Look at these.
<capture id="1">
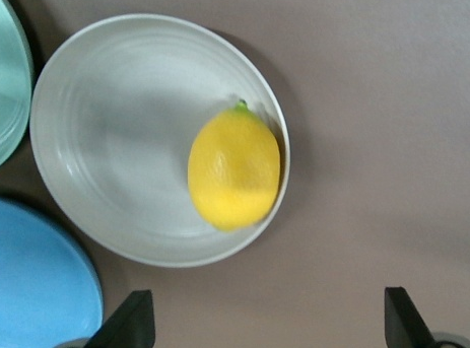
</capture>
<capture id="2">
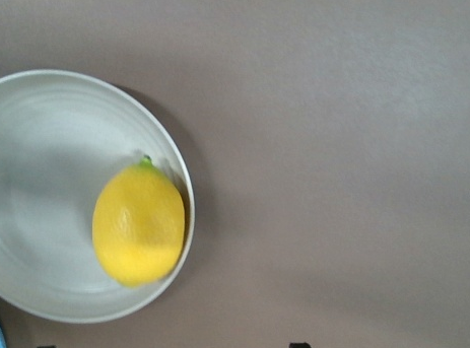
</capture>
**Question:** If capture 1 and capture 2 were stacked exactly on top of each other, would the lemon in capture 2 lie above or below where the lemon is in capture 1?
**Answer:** Below.

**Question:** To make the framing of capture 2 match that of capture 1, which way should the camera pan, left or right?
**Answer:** Left.

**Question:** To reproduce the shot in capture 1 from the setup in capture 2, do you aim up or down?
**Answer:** Down.

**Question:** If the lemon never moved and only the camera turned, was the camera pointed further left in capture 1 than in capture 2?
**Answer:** Yes.

